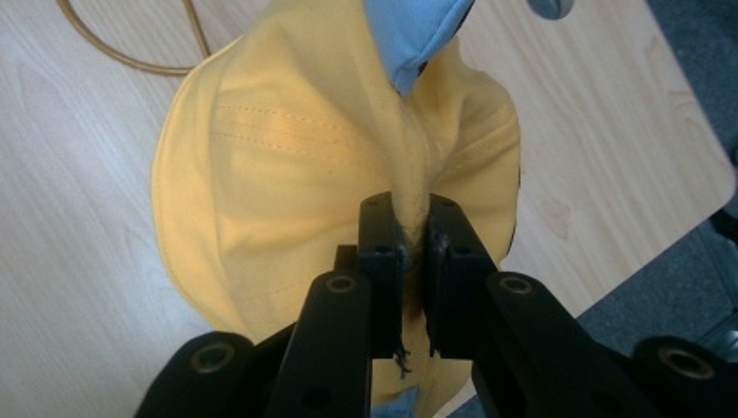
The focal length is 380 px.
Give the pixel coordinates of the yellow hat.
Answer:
[260,175]

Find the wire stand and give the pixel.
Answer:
(129,47)

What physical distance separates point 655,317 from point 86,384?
1.27 meters

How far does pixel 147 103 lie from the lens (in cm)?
26.4

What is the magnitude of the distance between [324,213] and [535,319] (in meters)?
0.08

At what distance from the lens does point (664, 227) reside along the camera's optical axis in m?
0.34

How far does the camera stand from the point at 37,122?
0.25 meters

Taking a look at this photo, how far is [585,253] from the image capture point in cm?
32.5

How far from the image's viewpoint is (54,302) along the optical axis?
0.25 meters

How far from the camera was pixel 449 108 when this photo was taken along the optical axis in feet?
0.39

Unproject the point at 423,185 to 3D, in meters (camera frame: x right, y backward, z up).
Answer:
(0.014, -0.096, 0.006)

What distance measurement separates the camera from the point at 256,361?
61 millimetres

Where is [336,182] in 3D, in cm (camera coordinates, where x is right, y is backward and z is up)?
(-1.0, -12.4, 0.9)

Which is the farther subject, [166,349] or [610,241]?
[610,241]

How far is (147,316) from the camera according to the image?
25.9 cm

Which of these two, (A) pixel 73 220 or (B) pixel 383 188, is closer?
(B) pixel 383 188

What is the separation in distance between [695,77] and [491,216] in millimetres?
1363

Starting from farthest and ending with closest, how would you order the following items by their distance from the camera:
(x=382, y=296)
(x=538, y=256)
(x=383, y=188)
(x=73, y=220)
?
(x=538, y=256) > (x=73, y=220) > (x=383, y=188) > (x=382, y=296)

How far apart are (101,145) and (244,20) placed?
0.440ft
